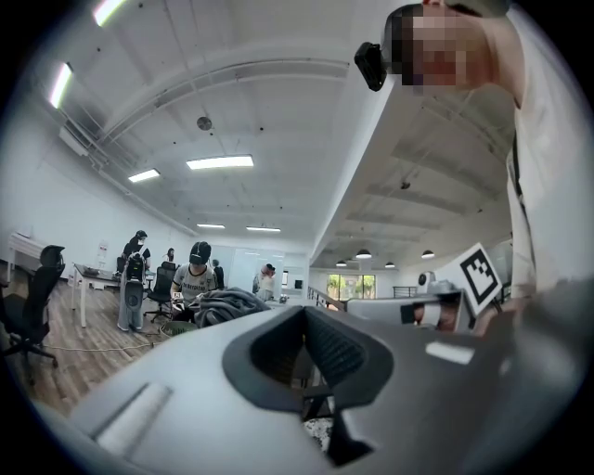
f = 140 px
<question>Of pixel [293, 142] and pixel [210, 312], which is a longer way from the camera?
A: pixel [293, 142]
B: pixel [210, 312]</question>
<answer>A</answer>
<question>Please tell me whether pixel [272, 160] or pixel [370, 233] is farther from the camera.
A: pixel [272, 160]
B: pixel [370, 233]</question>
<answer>B</answer>
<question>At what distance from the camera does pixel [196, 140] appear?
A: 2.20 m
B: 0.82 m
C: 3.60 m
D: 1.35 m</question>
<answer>A</answer>
